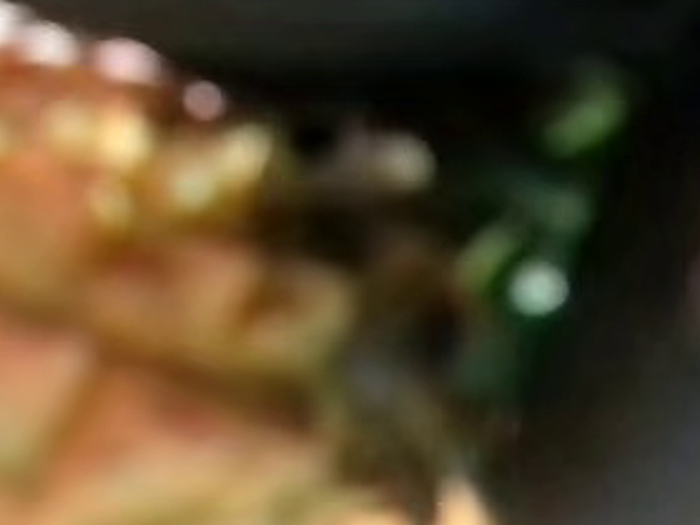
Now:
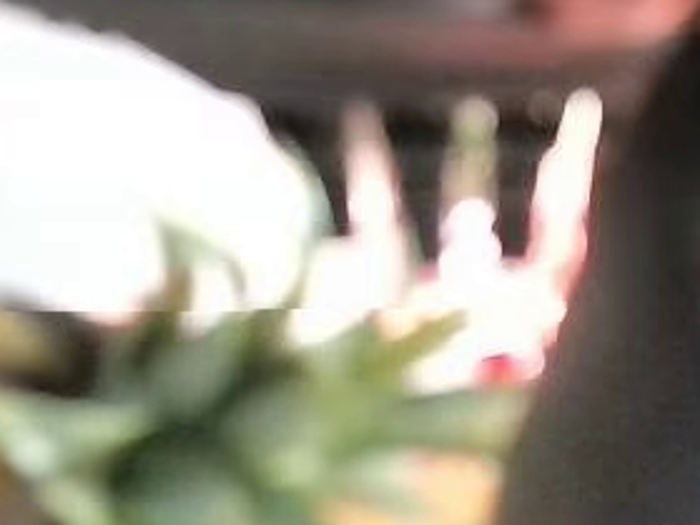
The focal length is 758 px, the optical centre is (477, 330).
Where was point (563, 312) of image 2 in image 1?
moved
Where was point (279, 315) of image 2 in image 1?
out of view
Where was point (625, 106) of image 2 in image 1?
on the gripper
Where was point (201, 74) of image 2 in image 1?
on the gripper
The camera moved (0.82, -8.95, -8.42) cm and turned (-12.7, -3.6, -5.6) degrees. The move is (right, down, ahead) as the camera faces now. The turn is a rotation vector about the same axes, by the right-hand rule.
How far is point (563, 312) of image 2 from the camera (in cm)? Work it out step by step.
Same point in image 1: it moved, so can't triangulate
Depth ≈ 6.3 cm
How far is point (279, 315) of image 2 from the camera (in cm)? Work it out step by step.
Same point in image 1: out of view, so can't triangulate
Depth ≈ 13.8 cm
